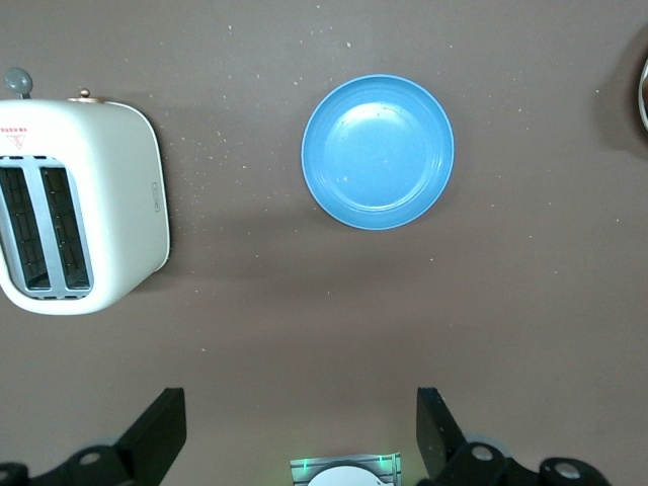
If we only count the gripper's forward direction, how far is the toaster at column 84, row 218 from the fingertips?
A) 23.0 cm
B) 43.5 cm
A
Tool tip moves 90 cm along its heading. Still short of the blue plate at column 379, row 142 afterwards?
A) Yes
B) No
B
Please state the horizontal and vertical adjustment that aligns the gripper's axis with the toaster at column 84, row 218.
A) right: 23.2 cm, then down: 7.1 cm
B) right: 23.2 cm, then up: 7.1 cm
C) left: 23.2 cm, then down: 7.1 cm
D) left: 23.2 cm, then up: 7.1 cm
D
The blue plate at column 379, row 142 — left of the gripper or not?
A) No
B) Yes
A
